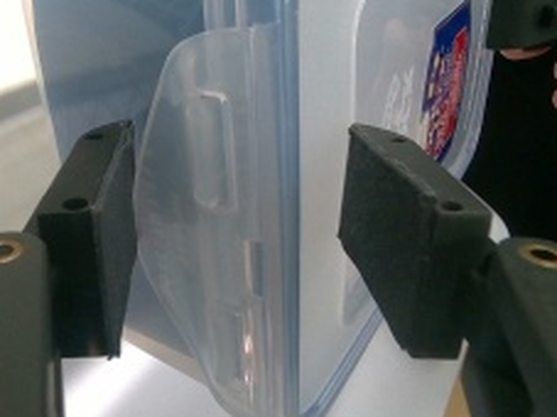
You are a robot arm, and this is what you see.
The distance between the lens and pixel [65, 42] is 137 millimetres.
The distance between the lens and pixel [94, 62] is 133 millimetres.
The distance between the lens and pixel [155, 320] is 163 millimetres.
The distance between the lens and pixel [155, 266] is 148 millimetres.
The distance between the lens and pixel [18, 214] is 338 millimetres.
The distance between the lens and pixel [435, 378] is 447 millimetres.
